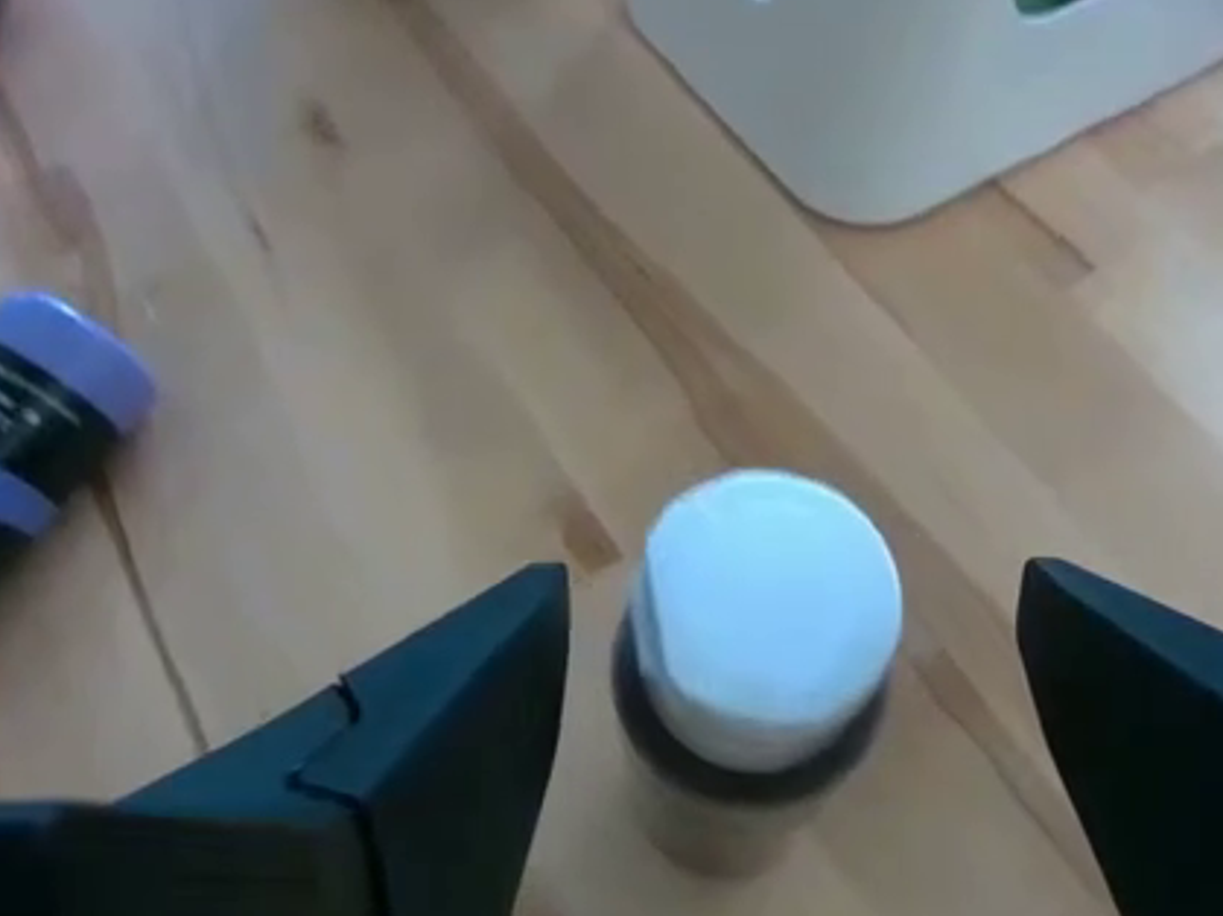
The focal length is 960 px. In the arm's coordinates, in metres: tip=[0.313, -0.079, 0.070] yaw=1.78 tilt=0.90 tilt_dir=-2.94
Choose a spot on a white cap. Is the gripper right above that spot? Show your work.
White cap: at (769, 596)
Spot straight below the gripper: (819, 608)
Error right in the image: about -0.007 m
Error up in the image: about -0.005 m
Image right, in the arm's axes = (cos(yaw), sin(yaw)) = (cos(1.78), sin(1.78)) = (-0.208, 0.978)
Image up, in the arm's axes = (-sin(yaw), cos(yaw)) = (-0.978, -0.208)
Move = error right * image right + error up * image up = -0.007 * (-0.208, 0.978) + (-0.005) * (-0.978, -0.208) = (0.006, -0.006) m
Goal = tip + move = (0.313, -0.079) + (0.006, -0.006) = (0.319, -0.085) m
Distance to move = sqrt(0.006^2 + (-0.006)^2) = 0.008 m
Lined up (within 0.02 m)? 0.008 < 0.02, so yes
